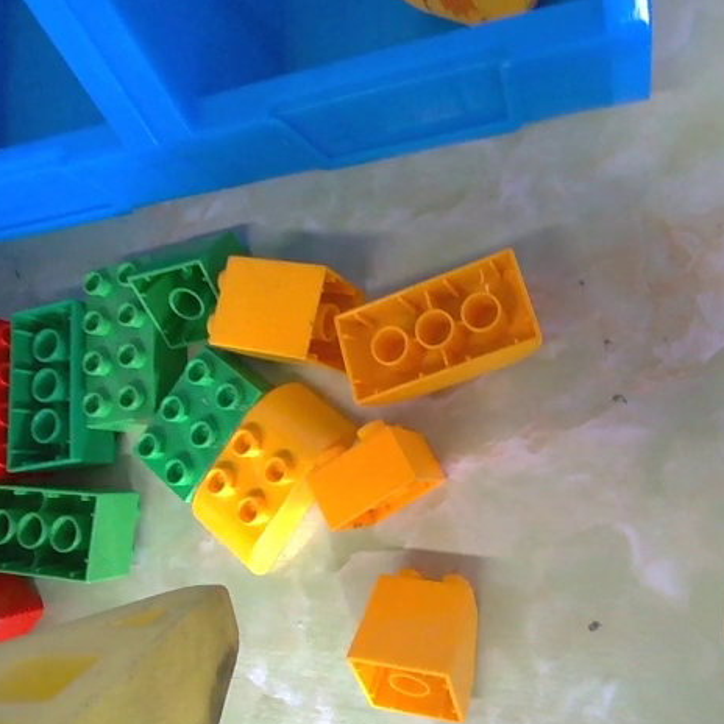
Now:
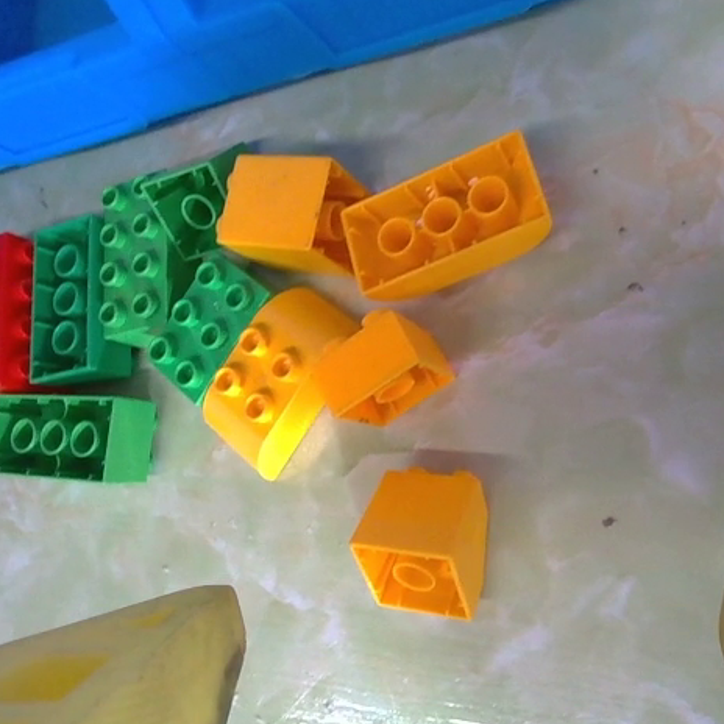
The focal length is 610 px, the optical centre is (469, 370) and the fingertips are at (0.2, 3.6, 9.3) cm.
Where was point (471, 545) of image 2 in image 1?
[463, 651]
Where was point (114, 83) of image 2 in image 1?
[101, 179]
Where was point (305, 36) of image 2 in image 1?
[299, 145]
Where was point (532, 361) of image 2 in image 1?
[521, 466]
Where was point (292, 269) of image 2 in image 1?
[282, 362]
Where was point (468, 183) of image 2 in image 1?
[461, 296]
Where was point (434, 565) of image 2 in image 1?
[430, 679]
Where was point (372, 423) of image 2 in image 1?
[364, 525]
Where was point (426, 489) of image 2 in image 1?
[419, 596]
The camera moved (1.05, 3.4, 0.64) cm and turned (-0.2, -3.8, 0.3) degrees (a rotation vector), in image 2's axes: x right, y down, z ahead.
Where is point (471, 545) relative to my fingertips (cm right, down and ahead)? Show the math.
Same point in image 1: (463, 651)
Lens distortion: small
Corrected for the turn = (463, 651) rotated by (0.2, 3.8, -0.3) degrees = (505, 649)
Disparity in y = 649 - 545 = 104 px
Pixels from centre = 649 - 370 = 279 px
Depth = (focal length * move down - pixels from centre * move ahead) / disparity = (610 * 3.4 - 279 * 0.64) / 104 = (2074 - 178.56) / 104 = 1895.44 / 104 = 18.2 cm
Right of the camera = (x - centre x) * depth / focal length = (471 - 469) * 18.2 / 610 = 0.1 cm
Down from the camera = (y - centre y) * depth / focal length = (545 - 370) * 18.2 / 610 = 5.2 cm
Offset = (right, down, depth) - fingertips = (0.1, 5.2, 18.2) - (0.2, 3.6, 9.3) = (-0.1, 1.6, 8.9) cm
Would closing now pinch that exact spot? no
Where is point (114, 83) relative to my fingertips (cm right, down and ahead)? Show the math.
Same point in image 1: (101, 179)
Lens distortion: small
Corrected for the turn = (101, 179) rotated by (0.2, 3.8, -0.3) degrees = (153, 185)
Disparity in y = 185 - 83 = 102 px
Pixels from centre = 185 - 370 = -185 px
Depth = (focal length * move down - pixels from centre * move ahead) / disparity = (610 * 3.4 - (-185) * 0.64) / 102 = (2074 - (-118.4)) / 102 = 2192.4 / 102 = 21.5 cm
Right of the camera: about -12.7 cm
Down from the camera: about -10.3 cm
Offset = (right, down, depth) - fingertips = (-12.7, -10.3, 21.5) - (0.2, 3.6, 9.3) = (-12.9, -13.9, 12.2) cm
Would closing now pinch that exact spot? no
